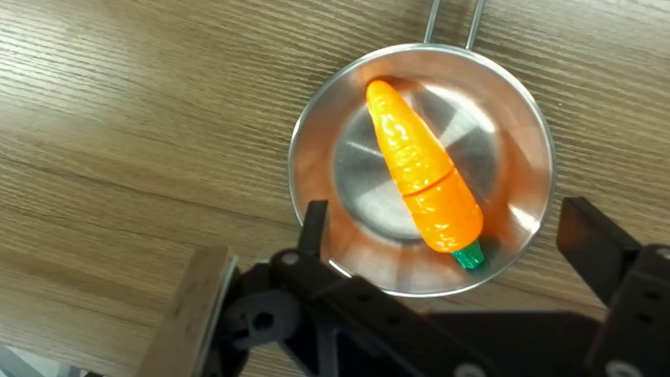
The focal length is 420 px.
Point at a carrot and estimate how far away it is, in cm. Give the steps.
Position in the image: (443, 207)
Edge pixels: (371, 82), (475, 265)
Size in pixels = √((475 - 371)² + (265 - 82)²) = 210 px
True size ≈ 11.5 cm
Depth = focal length × true size / size in pixels = 420 × 11.5 / 210 = 23.0 cm
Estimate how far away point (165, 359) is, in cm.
8.1
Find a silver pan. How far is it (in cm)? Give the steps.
Position in the image: (476, 106)
Edge pixels: (289, 178), (534, 99)
Size in pixels = √((534 - 289)² + (178 - 99)²) = 257 px
True size ≈ 13.0 cm
Depth = focal length × true size / size in pixels = 420 × 13.0 / 257 = 21.2 cm
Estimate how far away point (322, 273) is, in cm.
11.0
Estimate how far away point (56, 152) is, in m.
0.269
